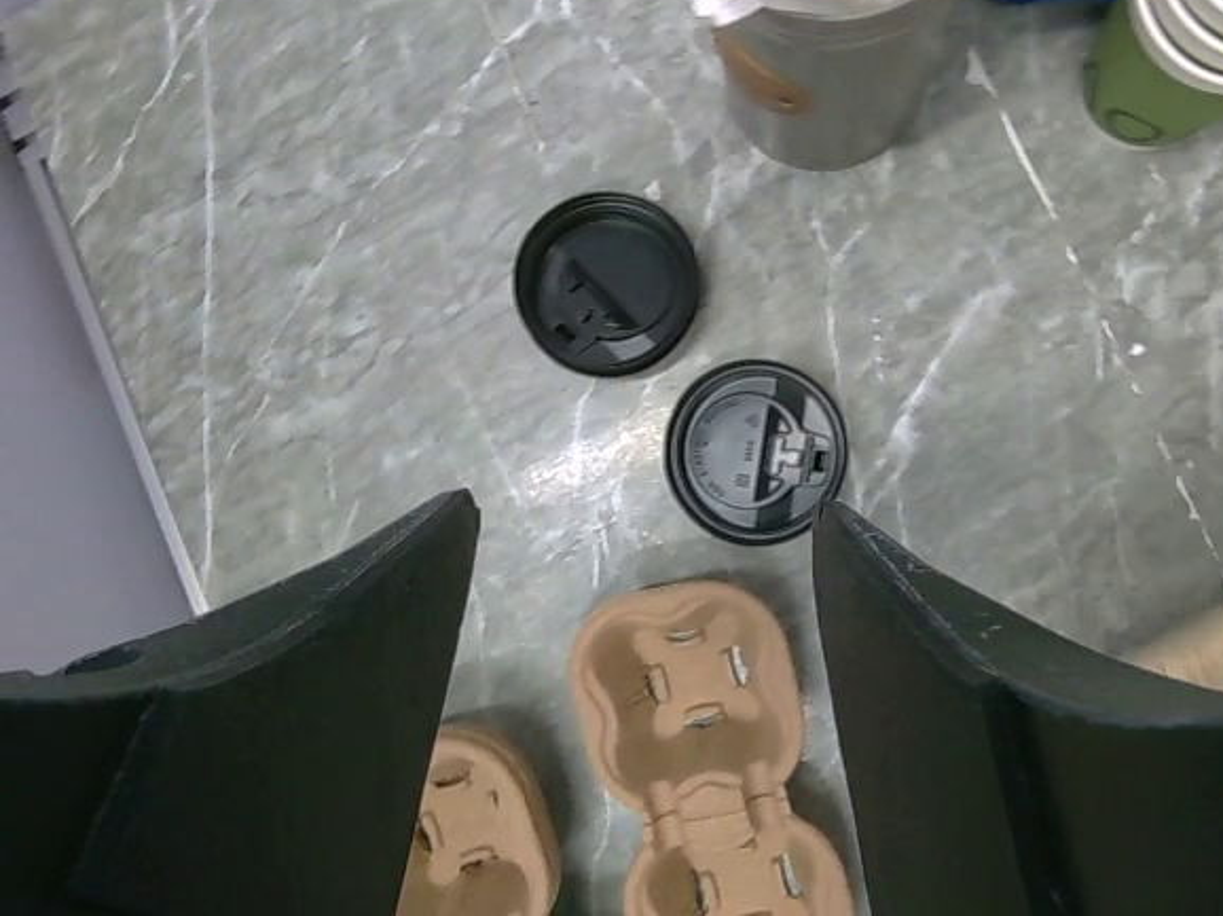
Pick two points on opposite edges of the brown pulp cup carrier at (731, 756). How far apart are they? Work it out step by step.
True size ~ 9.6 cm
Edge pixels: (606, 786), (803, 739)
Size in pixels = sqrt((803 - 606)**2 + (786 - 739)**2) = 203 px
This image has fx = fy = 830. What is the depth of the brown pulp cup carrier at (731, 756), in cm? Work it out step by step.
Distance = focal length * true size / size in pixels = 830 * 9.6 / 203 = 39.3 cm
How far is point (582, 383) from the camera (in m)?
0.44
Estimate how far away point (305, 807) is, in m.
0.08
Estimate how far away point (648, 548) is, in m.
0.43
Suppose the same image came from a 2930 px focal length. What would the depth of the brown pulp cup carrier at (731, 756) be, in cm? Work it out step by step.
Distance = focal length * true size / size in pixels = 2930 * 9.6 / 203 = 138.6 cm
